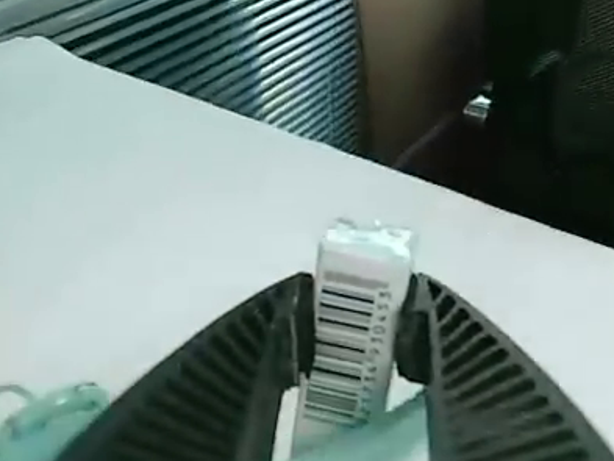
Prompt: What's the 3D distance the white eraser at (360, 268) to the spot at pixel (275, 147)?
Response: 391 mm

Prompt: Depth check: which is nearer the camera, the white eraser at (360, 268) or the spot at pixel (539, 333)?
Response: the white eraser at (360, 268)

Prompt: Now find how far the spot at pixel (489, 293) is from the spot at pixel (27, 146).
Response: 337 mm

Prompt: Is the spot at pixel (275, 147) more distant from the camera than 300 mm? Answer yes or no.
Response: yes

Prompt: I'm trying to figure out if the spot at pixel (378, 297) or the spot at pixel (225, 161) is closer to the camera. Which?
Response: the spot at pixel (378, 297)

Prompt: Check the photo: how much farther is the spot at pixel (27, 146) than the spot at pixel (177, 316)?
Response: 118 mm

Prompt: Depth to the spot at pixel (489, 293), please.
Response: 408 mm

Prompt: Calculate the distance from the spot at pixel (177, 316) to the spot at pixel (378, 297).
Response: 282 mm

